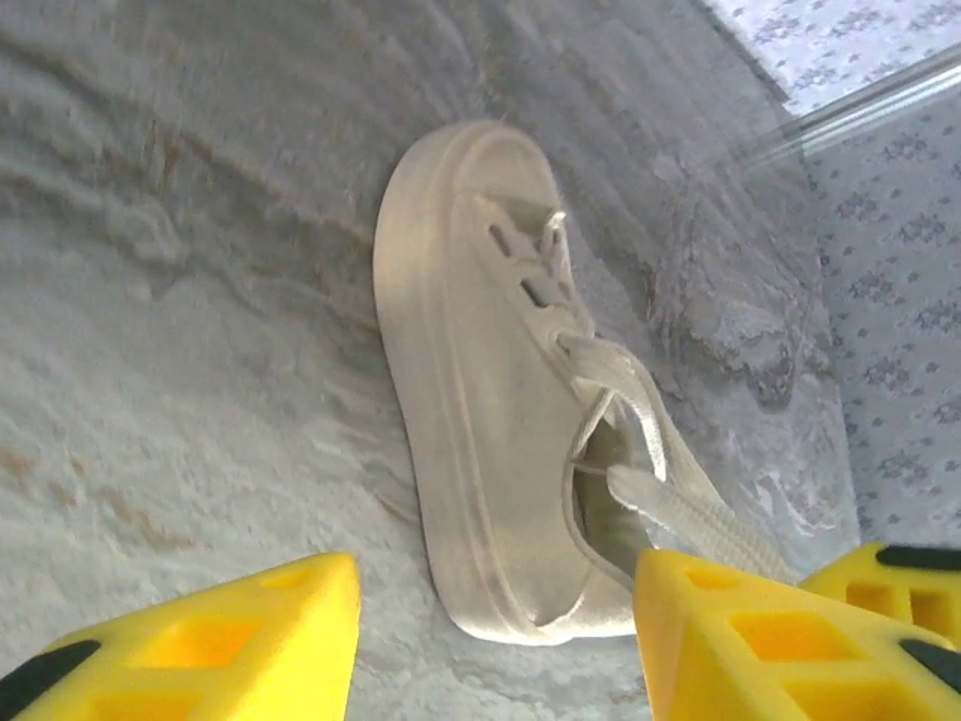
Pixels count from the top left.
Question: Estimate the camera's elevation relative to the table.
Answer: The camera is 22.7cm above the table.

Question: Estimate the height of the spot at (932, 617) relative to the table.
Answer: Measured up from the table, the spot at (932, 617) is at 18.6cm.

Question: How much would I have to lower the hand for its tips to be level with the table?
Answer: The fingertips are 15.5cm off the table.

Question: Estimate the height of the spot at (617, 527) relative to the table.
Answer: The spot at (617, 527) is 7.4cm above the table.

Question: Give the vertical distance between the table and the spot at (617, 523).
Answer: Relative to the table, the height of the spot at (617, 523) is 7.4cm.

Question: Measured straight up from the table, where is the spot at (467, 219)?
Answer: Relative to the table, the height of the spot at (467, 219) is 4.6cm.

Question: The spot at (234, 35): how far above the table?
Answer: Measured up from the table, the spot at (234, 35) is at 0.0cm.

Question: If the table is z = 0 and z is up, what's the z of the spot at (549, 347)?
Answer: Relative to the table, the height of the spot at (549, 347) is 7.4cm.

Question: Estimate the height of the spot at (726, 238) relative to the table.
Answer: Measured up from the table, the spot at (726, 238) is at 0.0cm.

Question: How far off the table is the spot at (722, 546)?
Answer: Relative to the table, the height of the spot at (722, 546) is 14.6cm.

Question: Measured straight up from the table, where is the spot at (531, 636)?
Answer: The spot at (531, 636) is 3.9cm above the table.

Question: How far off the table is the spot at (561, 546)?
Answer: Measured up from the table, the spot at (561, 546) is at 6.8cm.

